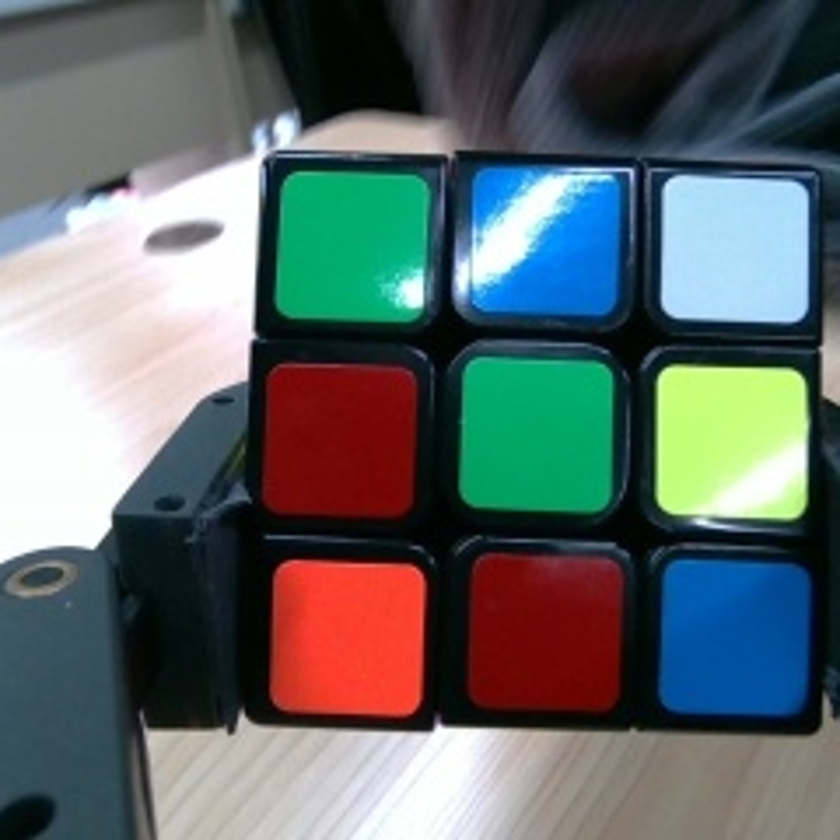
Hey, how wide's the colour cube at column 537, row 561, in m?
0.059m wide.
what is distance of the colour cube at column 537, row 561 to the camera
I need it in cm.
The camera is 7.8cm from the colour cube at column 537, row 561.
